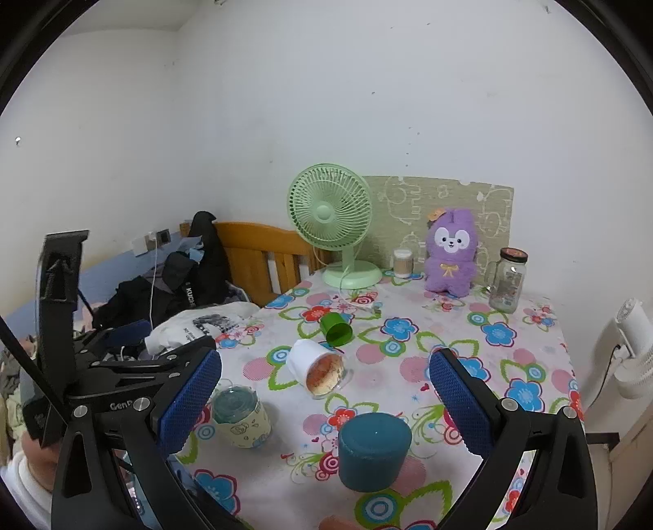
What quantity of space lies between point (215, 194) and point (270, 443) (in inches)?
44.07

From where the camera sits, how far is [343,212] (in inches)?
22.01

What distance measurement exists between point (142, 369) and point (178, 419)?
0.087 m

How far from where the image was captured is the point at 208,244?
3.270 ft

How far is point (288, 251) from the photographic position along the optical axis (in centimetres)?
92.4

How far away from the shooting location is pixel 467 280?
1.847ft

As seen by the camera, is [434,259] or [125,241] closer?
[434,259]

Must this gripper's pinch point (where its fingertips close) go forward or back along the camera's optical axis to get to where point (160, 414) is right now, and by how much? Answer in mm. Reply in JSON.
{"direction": "back", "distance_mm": 70}

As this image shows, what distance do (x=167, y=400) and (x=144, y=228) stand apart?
1.476 meters

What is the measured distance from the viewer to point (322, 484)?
0.219 metres

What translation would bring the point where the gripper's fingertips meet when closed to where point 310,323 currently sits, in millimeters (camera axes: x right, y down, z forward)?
(-33, 60, 410)

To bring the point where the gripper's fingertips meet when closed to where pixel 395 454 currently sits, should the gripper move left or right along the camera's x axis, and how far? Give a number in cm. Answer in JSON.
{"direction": "right", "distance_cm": 5.7}

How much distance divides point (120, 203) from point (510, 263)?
5.400ft

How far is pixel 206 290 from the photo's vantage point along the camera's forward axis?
1.022 meters

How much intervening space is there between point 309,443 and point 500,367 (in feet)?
1.118

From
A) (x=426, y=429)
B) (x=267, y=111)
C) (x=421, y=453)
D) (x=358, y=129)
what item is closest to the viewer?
(x=421, y=453)

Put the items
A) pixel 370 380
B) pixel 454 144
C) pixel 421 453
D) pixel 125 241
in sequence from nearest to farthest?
pixel 421 453 → pixel 370 380 → pixel 454 144 → pixel 125 241

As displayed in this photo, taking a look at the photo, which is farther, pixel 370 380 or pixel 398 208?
pixel 398 208

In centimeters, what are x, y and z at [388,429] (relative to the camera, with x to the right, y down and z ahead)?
(5.5, 13.0, 18.4)

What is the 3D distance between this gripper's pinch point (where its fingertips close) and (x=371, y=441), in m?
0.115

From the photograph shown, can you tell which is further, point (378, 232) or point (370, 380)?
point (378, 232)

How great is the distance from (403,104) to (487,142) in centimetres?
25.4

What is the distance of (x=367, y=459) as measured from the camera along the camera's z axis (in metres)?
0.163

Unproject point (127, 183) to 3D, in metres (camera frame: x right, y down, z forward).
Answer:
(-1.076, -0.520, 0.984)

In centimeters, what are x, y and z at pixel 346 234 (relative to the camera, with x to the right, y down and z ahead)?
(5.2, -10.5, 59.2)

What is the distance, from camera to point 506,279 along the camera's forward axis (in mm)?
463

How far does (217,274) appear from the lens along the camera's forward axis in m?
1.073
